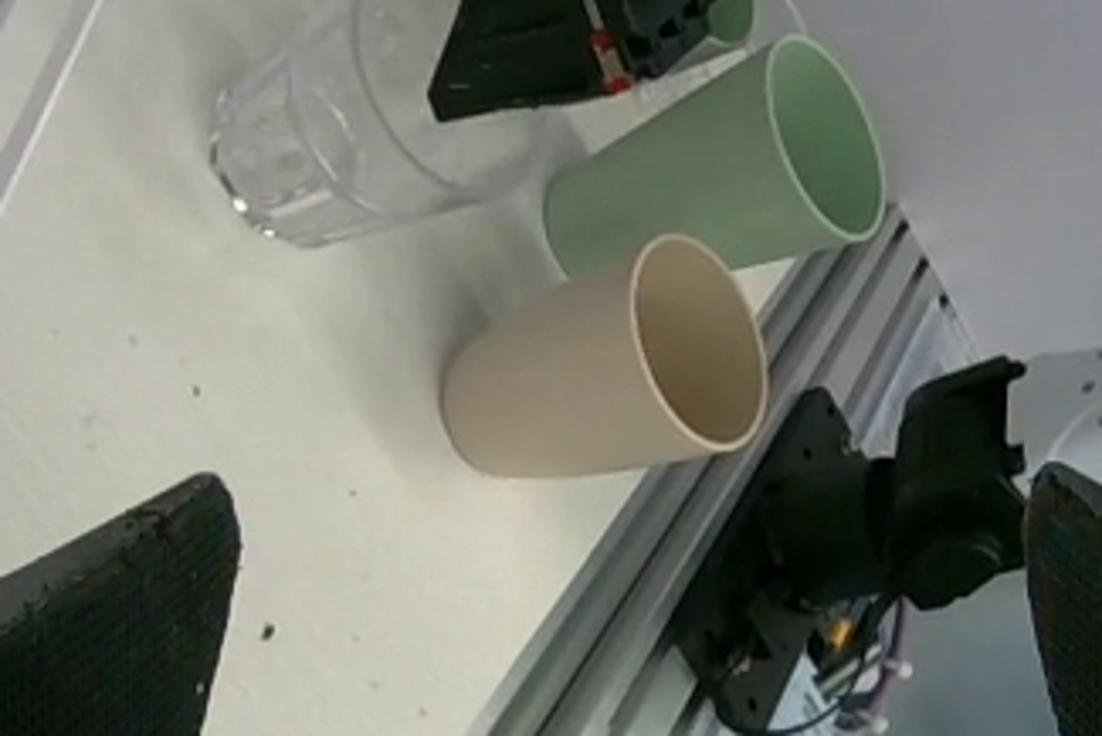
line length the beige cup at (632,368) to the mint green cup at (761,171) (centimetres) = 11.3
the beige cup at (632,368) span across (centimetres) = 6.9
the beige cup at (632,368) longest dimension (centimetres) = 12.1
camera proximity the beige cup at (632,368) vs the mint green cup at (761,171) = beige cup
